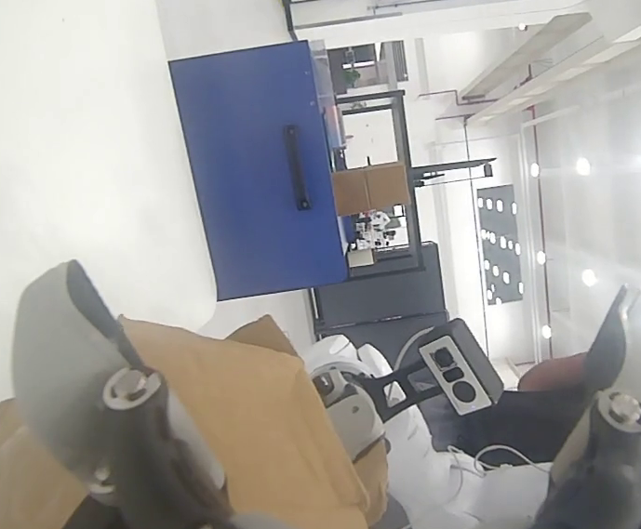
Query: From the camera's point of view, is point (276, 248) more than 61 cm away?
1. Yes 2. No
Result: 1
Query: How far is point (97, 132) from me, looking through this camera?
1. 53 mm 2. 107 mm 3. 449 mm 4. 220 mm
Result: 3
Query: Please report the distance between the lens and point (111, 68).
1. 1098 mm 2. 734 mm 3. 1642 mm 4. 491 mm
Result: 4
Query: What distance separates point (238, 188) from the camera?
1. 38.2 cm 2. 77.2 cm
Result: 2
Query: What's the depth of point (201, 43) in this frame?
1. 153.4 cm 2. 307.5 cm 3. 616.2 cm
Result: 2
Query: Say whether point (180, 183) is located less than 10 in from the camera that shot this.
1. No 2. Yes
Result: 1
